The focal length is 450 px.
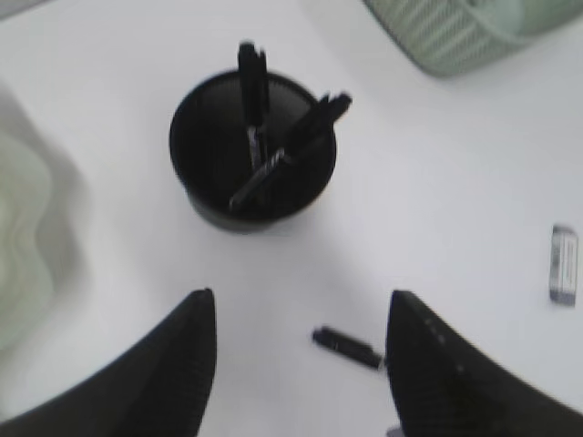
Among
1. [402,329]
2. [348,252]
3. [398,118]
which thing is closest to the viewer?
[402,329]

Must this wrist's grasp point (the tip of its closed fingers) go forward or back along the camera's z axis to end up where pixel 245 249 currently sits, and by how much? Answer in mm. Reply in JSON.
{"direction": "forward", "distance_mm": 185}

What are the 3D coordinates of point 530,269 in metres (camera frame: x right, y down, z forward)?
(0.183, 0.052, 0.347)

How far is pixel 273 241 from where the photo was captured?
0.31 metres

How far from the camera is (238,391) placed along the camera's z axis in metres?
0.29

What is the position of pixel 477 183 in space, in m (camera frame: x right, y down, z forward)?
(0.145, -0.014, 0.351)

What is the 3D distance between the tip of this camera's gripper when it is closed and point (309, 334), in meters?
0.19

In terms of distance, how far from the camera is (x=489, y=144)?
360mm

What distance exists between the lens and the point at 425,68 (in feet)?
1.12

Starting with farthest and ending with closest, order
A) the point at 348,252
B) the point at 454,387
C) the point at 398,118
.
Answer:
the point at 398,118 > the point at 348,252 > the point at 454,387

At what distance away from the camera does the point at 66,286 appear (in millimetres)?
280

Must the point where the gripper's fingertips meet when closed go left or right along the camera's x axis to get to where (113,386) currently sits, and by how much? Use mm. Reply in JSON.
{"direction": "left", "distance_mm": 32}

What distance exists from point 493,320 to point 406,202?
107 millimetres

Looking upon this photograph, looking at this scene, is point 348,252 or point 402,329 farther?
point 348,252

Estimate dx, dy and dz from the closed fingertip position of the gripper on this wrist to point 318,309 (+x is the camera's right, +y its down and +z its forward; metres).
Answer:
(0.016, 0.043, 0.188)

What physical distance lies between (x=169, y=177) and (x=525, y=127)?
0.28 meters

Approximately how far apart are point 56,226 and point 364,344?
216mm

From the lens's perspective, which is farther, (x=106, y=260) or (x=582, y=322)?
(x=582, y=322)

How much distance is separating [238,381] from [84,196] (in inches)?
6.14

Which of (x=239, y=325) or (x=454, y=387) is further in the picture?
(x=239, y=325)

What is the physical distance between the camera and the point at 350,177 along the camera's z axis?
331mm

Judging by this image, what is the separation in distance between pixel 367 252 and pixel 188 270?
12.6 cm

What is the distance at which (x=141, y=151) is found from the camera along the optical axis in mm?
303

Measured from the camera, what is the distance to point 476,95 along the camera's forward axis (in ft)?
1.20

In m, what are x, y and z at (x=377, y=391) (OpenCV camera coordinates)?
(0.059, 0.129, 0.308)

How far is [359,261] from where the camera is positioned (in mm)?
321

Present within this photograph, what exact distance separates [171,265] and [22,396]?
0.11 meters
